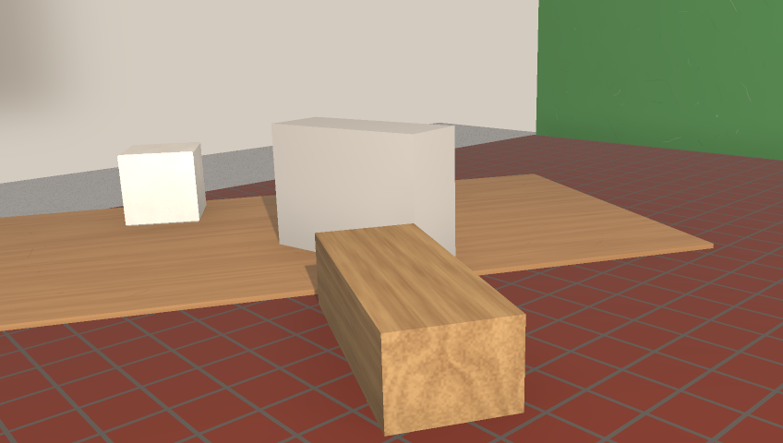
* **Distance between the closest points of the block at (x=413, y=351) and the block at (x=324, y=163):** 22 millimetres
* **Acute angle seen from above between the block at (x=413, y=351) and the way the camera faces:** 15°
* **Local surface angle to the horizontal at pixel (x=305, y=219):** 90°
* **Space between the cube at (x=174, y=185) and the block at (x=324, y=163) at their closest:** 94 millimetres
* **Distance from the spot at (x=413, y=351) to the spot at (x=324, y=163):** 209 millimetres
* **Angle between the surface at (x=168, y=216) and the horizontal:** 90°
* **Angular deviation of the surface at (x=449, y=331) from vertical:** 0°
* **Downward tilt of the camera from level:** 14°
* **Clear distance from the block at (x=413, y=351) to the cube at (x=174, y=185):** 198 millimetres
